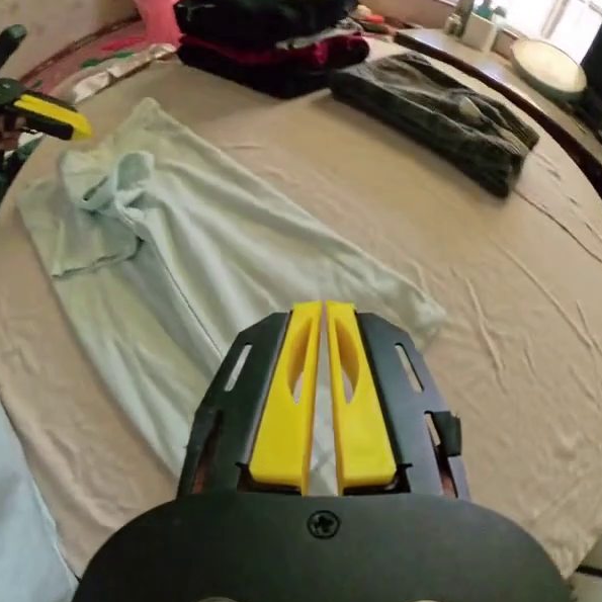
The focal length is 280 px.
[INFO] point [75, 297] distance from lens: 248 mm
[INFO] distance camera to point [350, 243]: 292 mm
[INFO] point [152, 188] range from camera: 311 mm
[INFO] distance camera to point [202, 184]: 320 mm
[INFO] point [154, 109] vs point [470, 335] farther: point [154, 109]
[INFO] point [142, 184] z distance from camera: 313 mm
